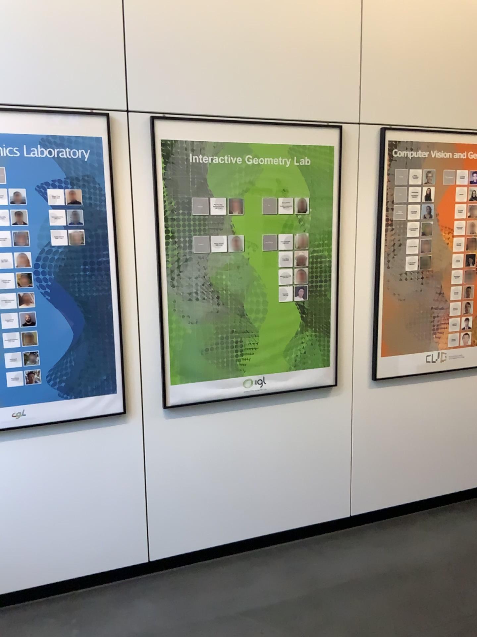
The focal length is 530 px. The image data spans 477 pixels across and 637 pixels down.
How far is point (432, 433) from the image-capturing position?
10.0 feet

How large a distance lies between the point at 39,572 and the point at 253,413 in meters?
1.21

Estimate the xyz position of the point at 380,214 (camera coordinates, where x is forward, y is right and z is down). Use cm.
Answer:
(270, 73, -50)

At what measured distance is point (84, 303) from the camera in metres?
2.27

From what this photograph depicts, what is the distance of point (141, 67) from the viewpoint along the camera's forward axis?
7.27ft

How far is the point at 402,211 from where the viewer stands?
2.74 meters

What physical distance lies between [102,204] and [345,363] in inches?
57.4

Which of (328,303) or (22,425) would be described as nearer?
(22,425)

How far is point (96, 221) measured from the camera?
7.31 feet

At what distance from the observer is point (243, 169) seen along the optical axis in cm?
241

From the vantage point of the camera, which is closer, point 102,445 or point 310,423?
point 102,445

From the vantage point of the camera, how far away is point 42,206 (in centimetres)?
214

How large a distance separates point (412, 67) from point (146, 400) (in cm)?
210

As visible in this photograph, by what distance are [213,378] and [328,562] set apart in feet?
3.60

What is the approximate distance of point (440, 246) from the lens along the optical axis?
2.84 metres

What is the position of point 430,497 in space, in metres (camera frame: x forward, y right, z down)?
(3.15, 1.14, 1.11)

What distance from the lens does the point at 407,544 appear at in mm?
2785

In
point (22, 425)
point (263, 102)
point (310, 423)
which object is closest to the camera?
point (22, 425)

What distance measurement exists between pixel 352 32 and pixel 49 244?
1.72 metres

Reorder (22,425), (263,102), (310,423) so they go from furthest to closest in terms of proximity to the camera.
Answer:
1. (310,423)
2. (263,102)
3. (22,425)

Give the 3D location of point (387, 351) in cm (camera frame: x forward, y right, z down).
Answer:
(284, 80, 21)

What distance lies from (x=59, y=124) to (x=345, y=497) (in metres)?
2.35
